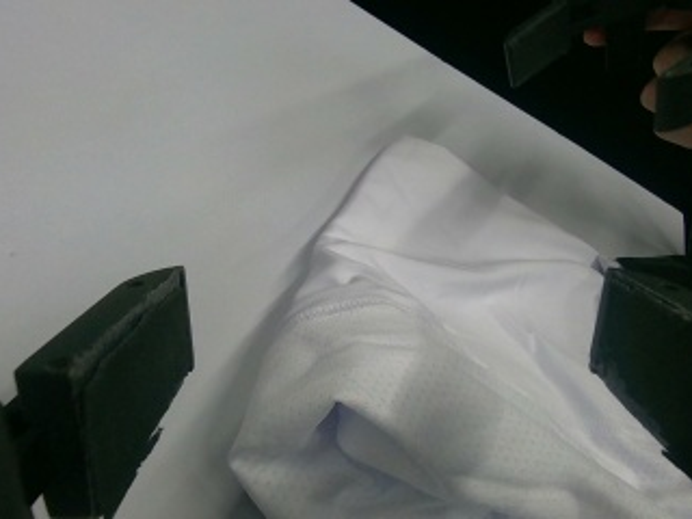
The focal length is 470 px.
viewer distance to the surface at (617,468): 7.1 inches
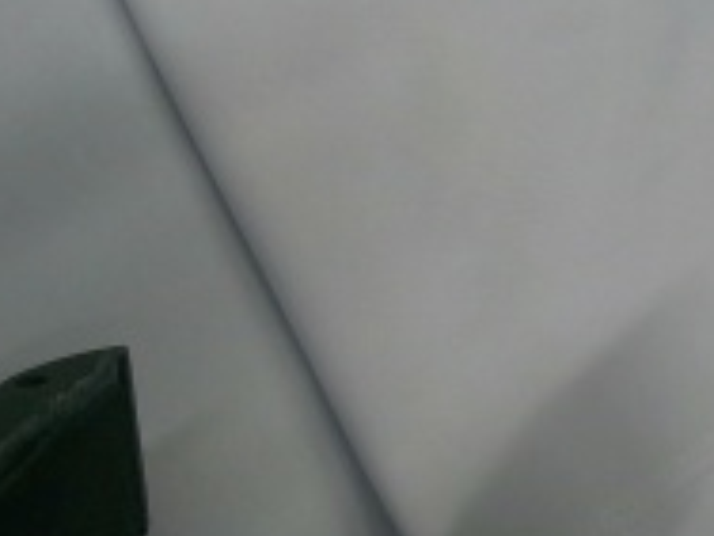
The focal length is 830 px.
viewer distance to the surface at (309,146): 5.4 inches
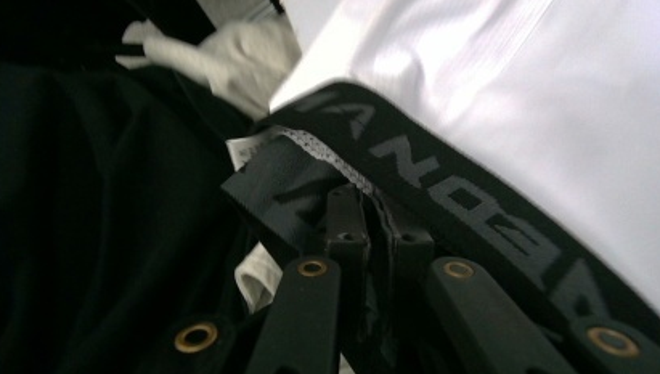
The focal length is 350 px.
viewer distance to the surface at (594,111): 4.6 inches
